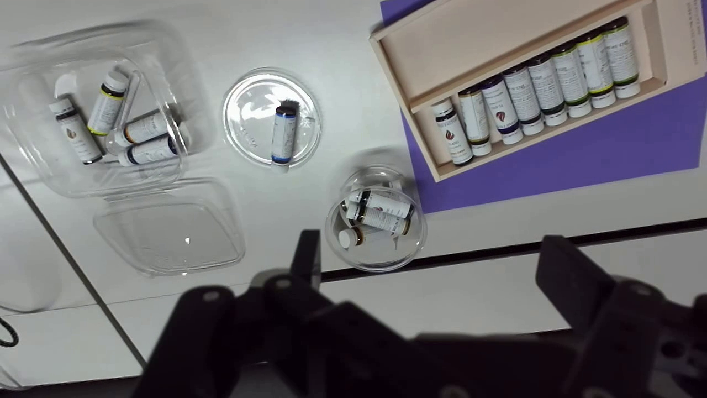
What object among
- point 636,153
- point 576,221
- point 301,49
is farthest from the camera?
point 576,221

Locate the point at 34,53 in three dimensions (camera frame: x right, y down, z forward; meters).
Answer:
(-0.366, -0.168, 0.462)

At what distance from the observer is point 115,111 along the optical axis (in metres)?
0.47

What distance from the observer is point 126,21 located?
44.0 centimetres

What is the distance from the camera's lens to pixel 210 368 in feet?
0.28

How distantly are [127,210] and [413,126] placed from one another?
1.340 feet

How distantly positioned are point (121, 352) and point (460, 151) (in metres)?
0.67

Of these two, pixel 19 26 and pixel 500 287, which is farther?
pixel 500 287

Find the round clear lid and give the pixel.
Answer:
(245, 121)

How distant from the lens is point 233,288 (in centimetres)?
62.6

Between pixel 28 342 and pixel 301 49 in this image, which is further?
pixel 28 342

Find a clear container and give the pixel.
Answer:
[49,166]

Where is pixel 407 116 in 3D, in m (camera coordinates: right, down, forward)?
(0.057, -0.093, 0.449)

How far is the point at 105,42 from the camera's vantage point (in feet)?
1.48

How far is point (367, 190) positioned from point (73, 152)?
380 millimetres

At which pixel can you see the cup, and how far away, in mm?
[398,252], 528 mm

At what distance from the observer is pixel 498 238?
0.55m

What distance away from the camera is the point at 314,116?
1.580 ft

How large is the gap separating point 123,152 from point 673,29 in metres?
0.61

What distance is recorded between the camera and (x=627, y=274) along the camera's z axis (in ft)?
1.86
